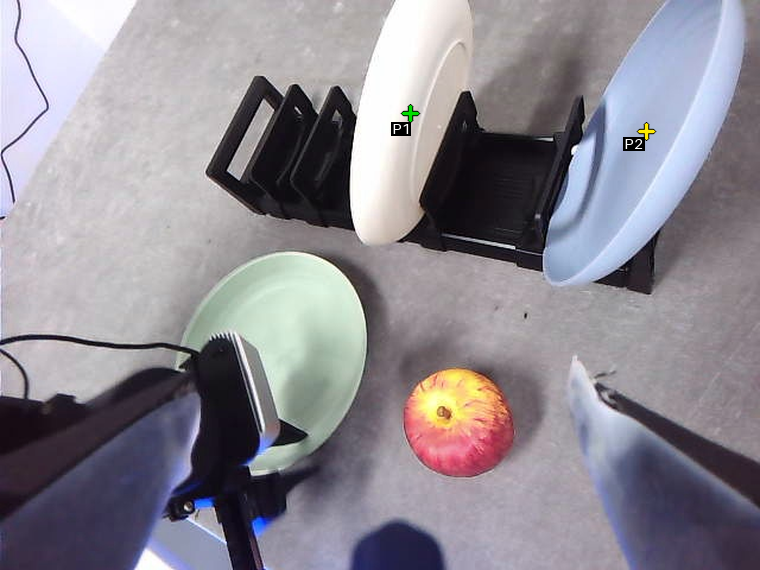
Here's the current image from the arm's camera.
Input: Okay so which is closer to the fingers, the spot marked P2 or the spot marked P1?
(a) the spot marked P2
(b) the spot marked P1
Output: b
